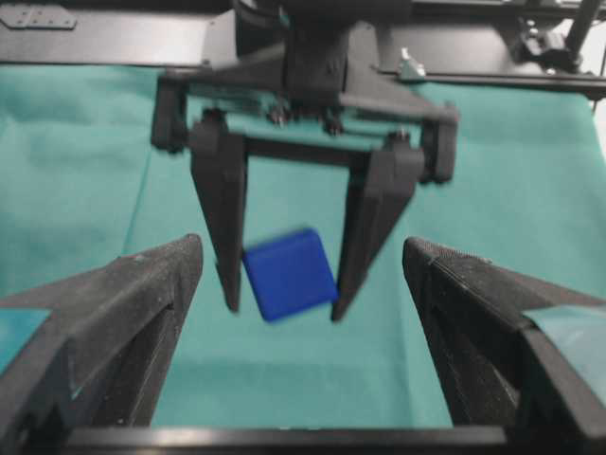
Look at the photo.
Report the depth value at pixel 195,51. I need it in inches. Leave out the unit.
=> 28.0
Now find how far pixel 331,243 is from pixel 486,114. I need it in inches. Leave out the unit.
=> 9.6
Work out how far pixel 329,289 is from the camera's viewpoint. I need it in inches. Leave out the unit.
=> 9.7
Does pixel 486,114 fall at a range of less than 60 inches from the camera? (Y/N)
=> Y.
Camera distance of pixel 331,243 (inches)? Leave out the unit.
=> 21.1
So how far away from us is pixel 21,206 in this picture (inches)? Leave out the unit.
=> 21.6
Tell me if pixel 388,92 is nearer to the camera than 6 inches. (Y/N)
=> N.
